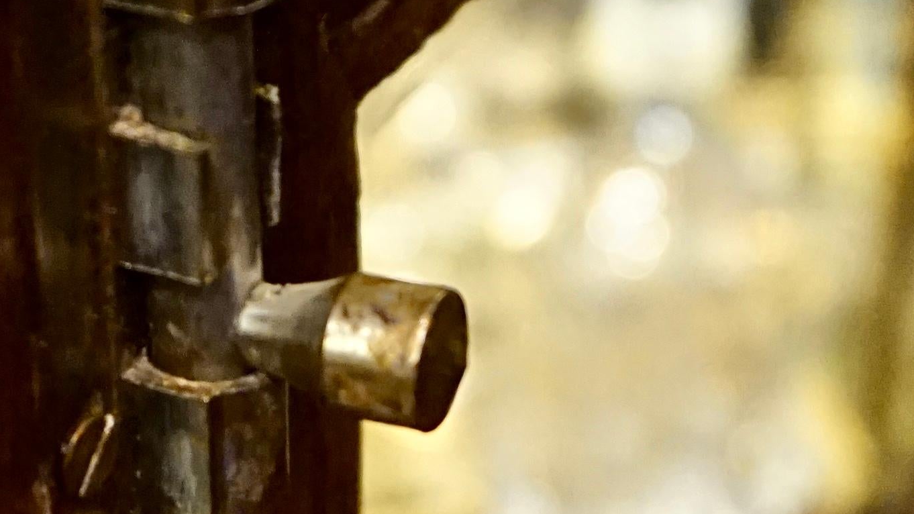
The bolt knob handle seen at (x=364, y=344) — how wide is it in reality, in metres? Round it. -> It's about 0.01 m across.
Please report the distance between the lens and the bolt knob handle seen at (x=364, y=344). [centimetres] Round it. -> 21 cm or so.
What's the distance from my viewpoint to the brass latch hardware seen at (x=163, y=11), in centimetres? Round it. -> 20 cm from the camera.
